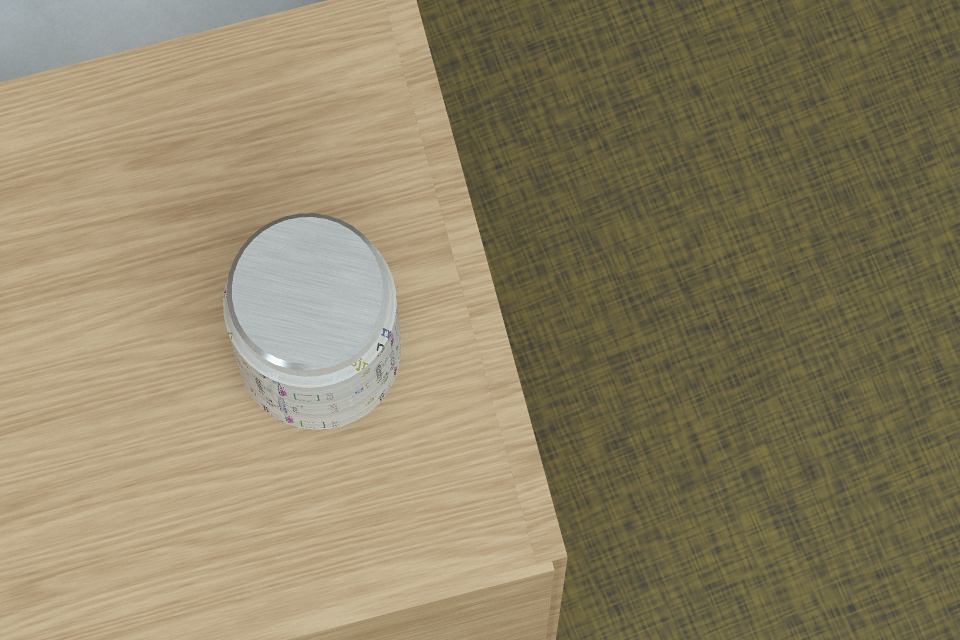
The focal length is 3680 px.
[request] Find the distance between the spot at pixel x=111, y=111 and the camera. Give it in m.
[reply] approximately 1.47m
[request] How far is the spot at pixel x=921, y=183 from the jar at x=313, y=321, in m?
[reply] approximately 0.68m
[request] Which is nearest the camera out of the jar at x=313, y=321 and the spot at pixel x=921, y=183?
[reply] the jar at x=313, y=321
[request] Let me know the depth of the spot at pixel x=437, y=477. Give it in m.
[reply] approximately 1.44m
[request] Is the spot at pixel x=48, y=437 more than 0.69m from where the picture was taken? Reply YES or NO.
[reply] YES
